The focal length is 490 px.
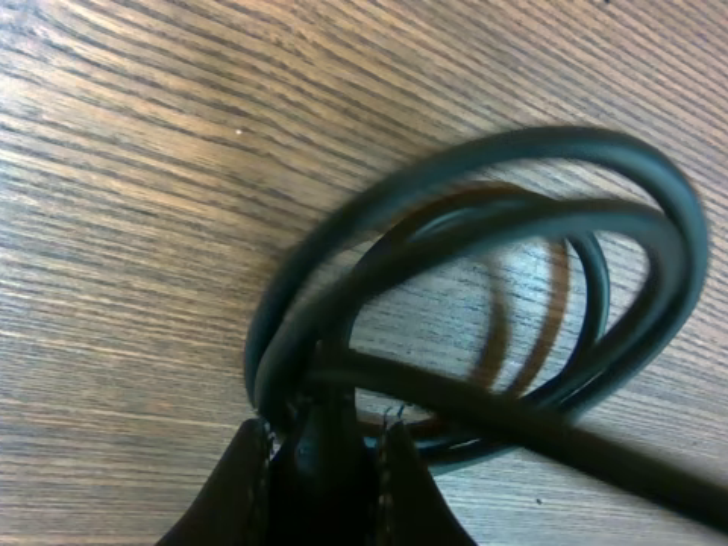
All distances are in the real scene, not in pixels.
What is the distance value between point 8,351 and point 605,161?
5.52 inches

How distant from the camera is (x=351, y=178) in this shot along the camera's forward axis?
0.105 metres

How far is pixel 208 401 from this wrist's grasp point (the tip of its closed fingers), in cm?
3.0

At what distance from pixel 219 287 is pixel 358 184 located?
37 mm

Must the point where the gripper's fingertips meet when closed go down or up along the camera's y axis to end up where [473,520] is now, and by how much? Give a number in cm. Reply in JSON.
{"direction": "down", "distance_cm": 4.5}

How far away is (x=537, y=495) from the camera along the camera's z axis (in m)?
0.169

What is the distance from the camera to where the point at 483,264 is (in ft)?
0.415

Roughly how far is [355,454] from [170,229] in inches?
2.15

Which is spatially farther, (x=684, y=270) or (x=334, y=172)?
(x=684, y=270)

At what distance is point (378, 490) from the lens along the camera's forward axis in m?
0.065

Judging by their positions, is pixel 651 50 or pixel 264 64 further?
pixel 651 50

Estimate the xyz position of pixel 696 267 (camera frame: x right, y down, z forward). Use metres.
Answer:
(0.096, -0.002, 0.151)

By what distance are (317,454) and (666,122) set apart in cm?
12.4

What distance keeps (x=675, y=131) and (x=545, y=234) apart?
0.162 feet

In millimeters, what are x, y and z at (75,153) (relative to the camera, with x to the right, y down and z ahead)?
(-51, -21, 83)

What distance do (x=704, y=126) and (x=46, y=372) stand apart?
0.173 metres

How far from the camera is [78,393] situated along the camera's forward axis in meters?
0.097

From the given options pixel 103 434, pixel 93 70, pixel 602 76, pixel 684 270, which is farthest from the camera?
pixel 684 270

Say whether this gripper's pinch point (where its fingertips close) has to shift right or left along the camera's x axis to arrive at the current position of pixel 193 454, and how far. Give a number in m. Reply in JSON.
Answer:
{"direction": "left", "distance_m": 0.030}

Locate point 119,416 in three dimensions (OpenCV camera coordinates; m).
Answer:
(-0.053, 0.031, 0.102)

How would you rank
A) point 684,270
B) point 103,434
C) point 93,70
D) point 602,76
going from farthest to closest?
point 684,270 → point 602,76 → point 103,434 → point 93,70

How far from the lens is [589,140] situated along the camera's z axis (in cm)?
12.3

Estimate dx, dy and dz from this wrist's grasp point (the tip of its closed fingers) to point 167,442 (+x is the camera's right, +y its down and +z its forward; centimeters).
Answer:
(-3.5, 0.5, 1.4)

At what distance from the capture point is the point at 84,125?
8.2 centimetres

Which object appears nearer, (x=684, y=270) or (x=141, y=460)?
(x=141, y=460)

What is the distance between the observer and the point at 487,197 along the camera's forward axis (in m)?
0.117

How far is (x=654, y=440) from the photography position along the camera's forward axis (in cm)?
18.4
